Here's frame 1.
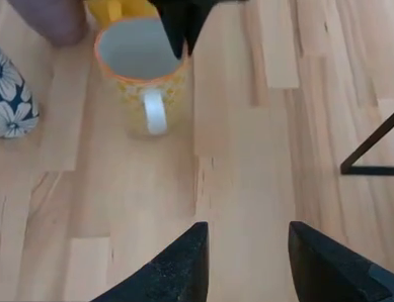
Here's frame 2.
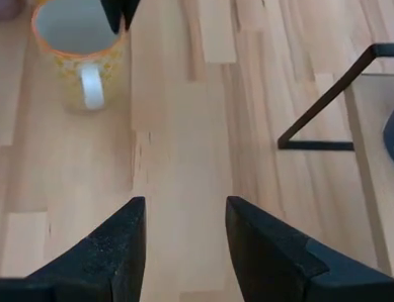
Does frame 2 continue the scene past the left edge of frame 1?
no
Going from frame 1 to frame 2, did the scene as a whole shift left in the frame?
yes
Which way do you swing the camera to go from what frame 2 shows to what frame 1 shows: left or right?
left
